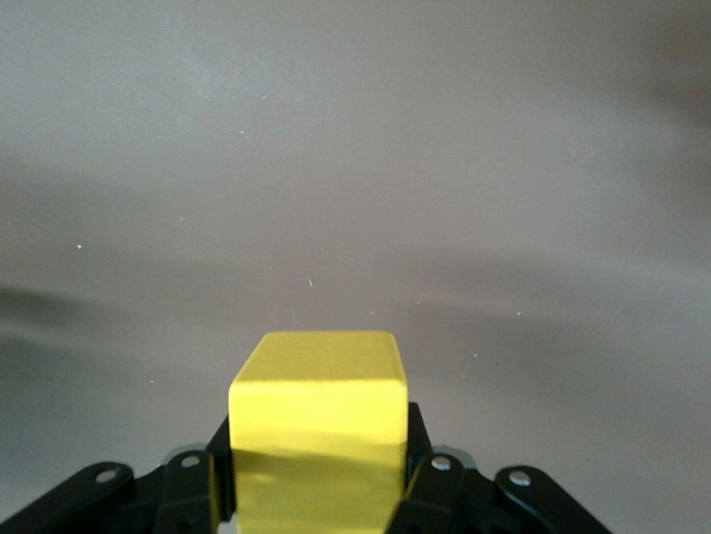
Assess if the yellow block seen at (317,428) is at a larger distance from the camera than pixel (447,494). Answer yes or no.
Yes
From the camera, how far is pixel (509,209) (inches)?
About 14.5 inches
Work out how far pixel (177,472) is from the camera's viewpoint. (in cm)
About 11.0 centimeters
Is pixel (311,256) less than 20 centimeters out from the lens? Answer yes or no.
No
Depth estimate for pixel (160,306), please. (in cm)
About 41.1 centimeters
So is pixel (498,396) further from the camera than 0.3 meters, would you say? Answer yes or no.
Yes
